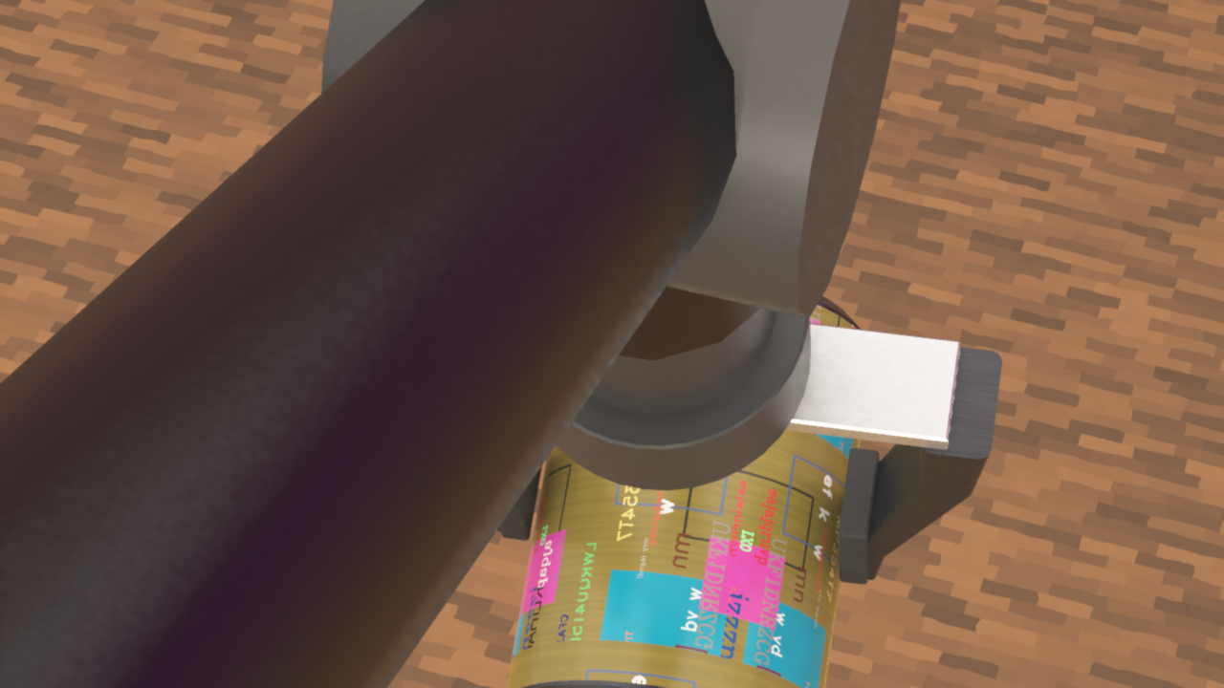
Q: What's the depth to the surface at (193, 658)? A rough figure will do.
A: Approx. 33 cm
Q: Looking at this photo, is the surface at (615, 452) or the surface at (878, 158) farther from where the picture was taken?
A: The surface at (878, 158)
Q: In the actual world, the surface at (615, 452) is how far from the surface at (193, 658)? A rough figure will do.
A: Approx. 34 cm
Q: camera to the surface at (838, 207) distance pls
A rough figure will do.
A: Approx. 57 cm
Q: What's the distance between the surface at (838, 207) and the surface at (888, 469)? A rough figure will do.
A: Approx. 19 cm
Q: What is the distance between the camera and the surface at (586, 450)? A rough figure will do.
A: Approx. 68 cm
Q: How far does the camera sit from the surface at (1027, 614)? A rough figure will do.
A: Approx. 207 cm
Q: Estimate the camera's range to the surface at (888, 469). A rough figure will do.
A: Approx. 75 cm
